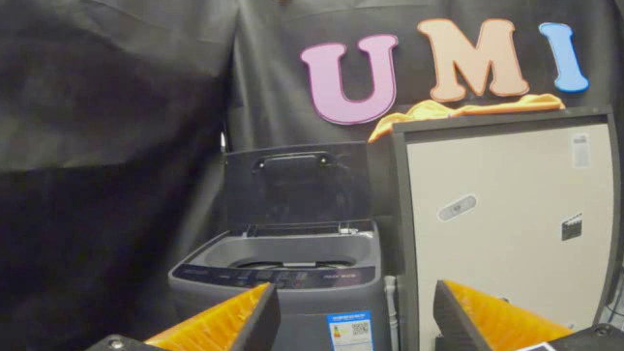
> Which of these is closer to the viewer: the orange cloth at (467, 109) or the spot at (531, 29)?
the orange cloth at (467, 109)
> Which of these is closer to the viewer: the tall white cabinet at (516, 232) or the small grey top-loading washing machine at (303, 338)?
the tall white cabinet
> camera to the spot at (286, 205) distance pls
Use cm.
73.6cm
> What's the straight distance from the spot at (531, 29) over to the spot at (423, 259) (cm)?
96.3cm
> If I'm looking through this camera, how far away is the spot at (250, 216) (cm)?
75.4cm
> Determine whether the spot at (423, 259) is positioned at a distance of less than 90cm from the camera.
yes
